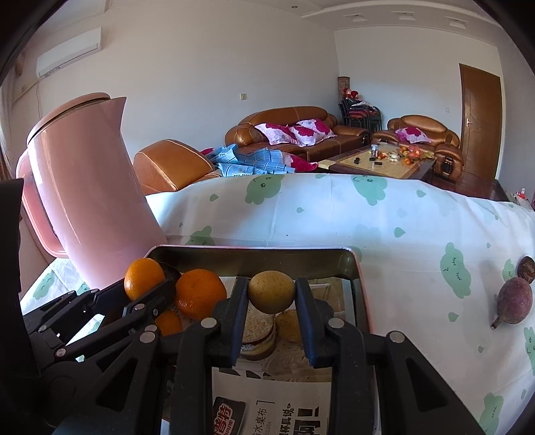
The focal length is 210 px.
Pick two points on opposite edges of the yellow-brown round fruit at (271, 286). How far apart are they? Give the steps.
Physical span ≈ 2.5 cm
Edge pixels: (271, 270), (271, 314)
Apparent span = 314 − 270 = 44 px
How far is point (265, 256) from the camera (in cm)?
18.1
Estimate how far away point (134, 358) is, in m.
0.051
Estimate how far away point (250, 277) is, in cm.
20.6
